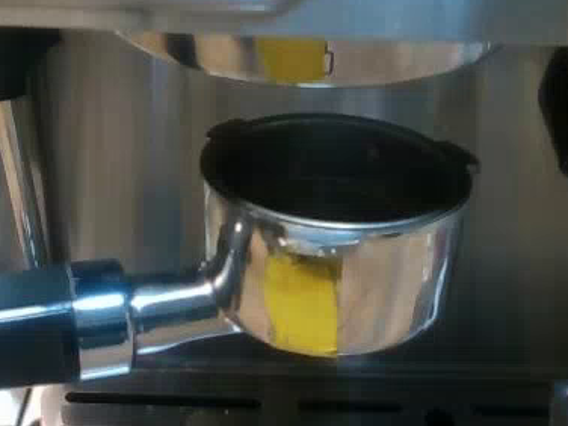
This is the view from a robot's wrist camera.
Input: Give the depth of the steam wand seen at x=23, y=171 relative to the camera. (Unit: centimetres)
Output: It's roughly 28.4 centimetres from the lens.
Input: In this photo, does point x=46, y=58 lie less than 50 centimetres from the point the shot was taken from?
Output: Yes
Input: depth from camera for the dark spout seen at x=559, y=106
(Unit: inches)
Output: The camera is 9.0 inches from the dark spout seen at x=559, y=106.
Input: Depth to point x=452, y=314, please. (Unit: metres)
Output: Roughly 0.324 metres from the viewpoint.
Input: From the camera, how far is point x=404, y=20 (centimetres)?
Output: It's about 15.0 centimetres away.
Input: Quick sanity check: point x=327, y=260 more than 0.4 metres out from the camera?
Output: No
